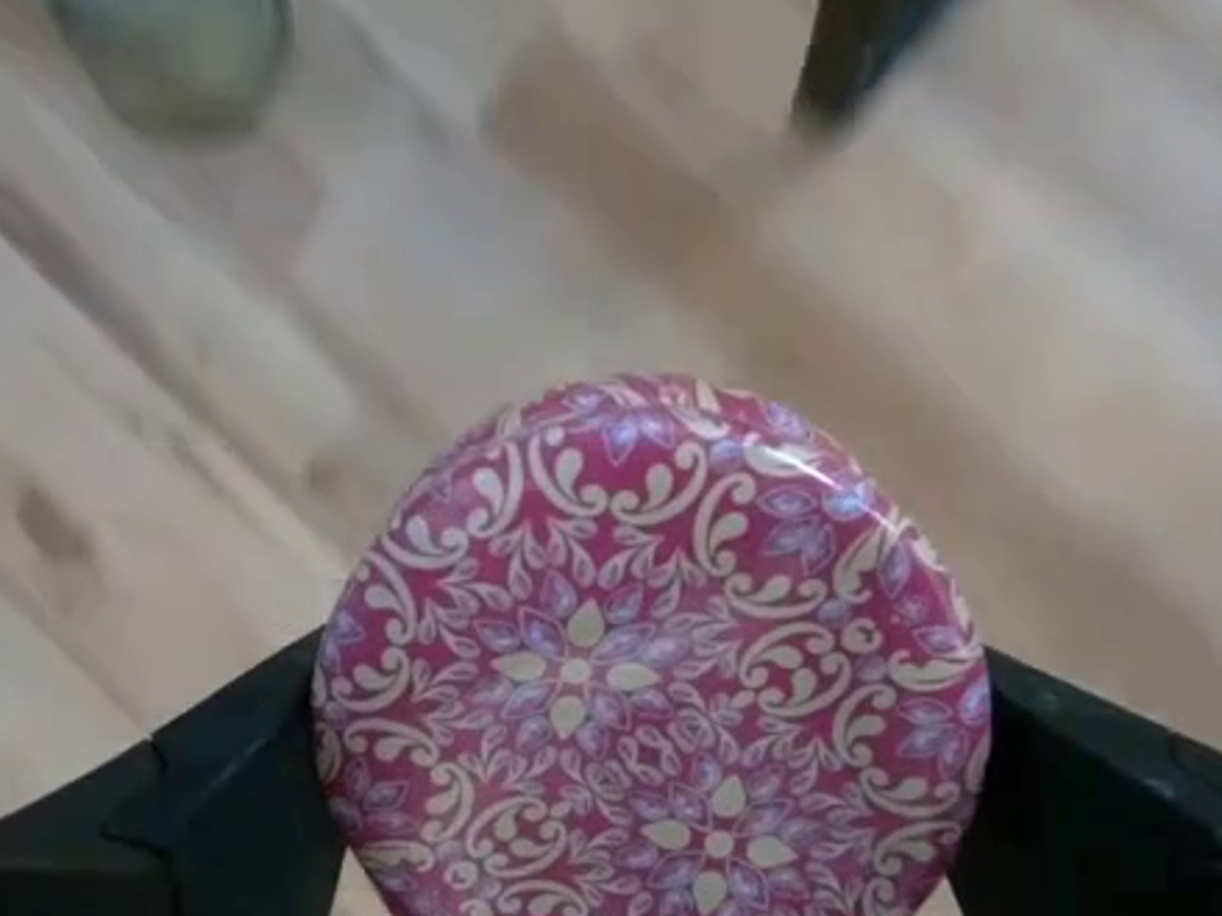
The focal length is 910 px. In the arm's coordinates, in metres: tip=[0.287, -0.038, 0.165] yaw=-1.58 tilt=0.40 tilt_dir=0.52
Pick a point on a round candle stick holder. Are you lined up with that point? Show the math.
Round candle stick holder: pixel (647, 691)
Going straight down, the gripper lands at: (648, 657)
Gap right in the image ≈ 0.003 m
Gap up in the image ≈ 0.002 m
Image right, in the arm's axes = (cos(yaw), sin(yaw)) = (cos(-1.58), sin(-1.58)) = (-0.009, -1.000)
Image up, in the arm's axes = (-sin(yaw), cos(yaw)) = (1.000, -0.009)
Move = gap right × image right + gap up × image up = 0.003 × (-0.009, -1.000) + 0.002 × (1.000, -0.009) = (0.002, -0.003) m
New position = tip + move = (0.287, -0.038) + (0.002, -0.003) = (0.289, -0.041) m
Distance to move = √(0.002² + (-0.003)²) = 0.004 m
Lined up (within 0.02 m)? 0.004 < 0.02, so yes
